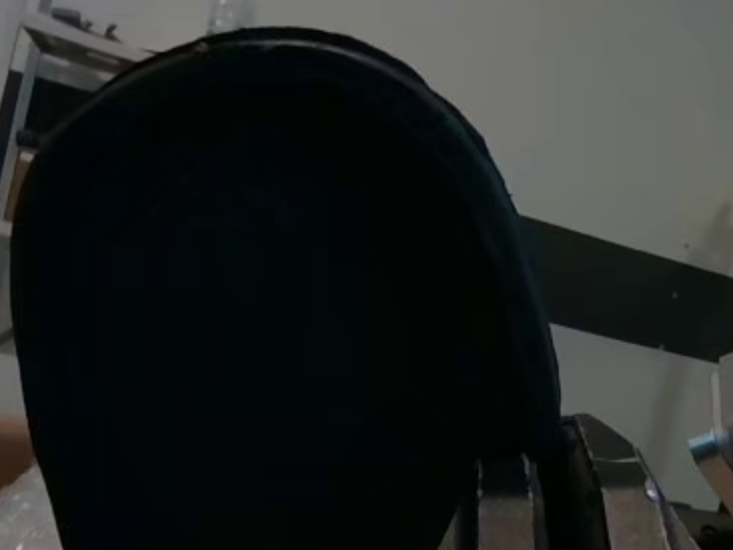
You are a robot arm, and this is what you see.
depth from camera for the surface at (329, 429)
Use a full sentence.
The scene depth at the surface at (329, 429) is 12.0 centimeters.
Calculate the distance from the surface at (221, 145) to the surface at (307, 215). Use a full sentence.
The distance from the surface at (221, 145) to the surface at (307, 215) is 1.5 centimeters.
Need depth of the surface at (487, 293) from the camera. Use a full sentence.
The camera is separated from the surface at (487, 293) by 10.2 centimeters.
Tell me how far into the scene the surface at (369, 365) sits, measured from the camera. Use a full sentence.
The range from the camera to the surface at (369, 365) is 11.6 centimeters.
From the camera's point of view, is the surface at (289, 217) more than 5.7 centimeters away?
Yes
